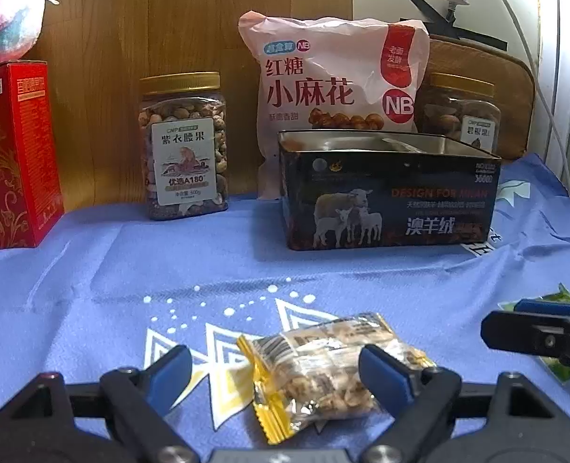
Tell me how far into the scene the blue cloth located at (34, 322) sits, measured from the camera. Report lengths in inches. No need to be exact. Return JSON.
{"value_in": 7}
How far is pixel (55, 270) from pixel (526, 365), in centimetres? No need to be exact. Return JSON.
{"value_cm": 35}
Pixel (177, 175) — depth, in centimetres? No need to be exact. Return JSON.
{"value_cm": 35}
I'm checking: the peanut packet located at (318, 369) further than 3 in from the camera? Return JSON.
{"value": true}
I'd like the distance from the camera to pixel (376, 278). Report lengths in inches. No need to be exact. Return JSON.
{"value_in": 10}
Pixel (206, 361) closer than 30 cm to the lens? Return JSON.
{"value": true}
